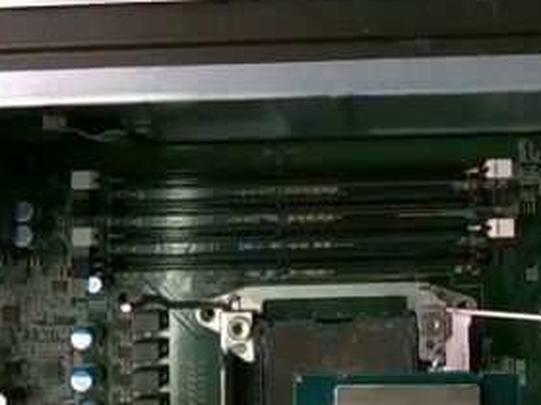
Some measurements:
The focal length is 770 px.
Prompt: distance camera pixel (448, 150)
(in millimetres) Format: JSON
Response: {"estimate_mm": 279}

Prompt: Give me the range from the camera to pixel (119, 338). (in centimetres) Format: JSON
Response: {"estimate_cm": 29.5}

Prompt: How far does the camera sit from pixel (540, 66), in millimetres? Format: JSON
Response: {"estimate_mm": 132}

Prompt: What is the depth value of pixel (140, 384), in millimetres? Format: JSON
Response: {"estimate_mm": 287}

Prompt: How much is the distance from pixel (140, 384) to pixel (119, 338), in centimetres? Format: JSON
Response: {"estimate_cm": 2.0}

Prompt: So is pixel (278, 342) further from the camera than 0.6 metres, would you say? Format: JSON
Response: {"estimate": false}

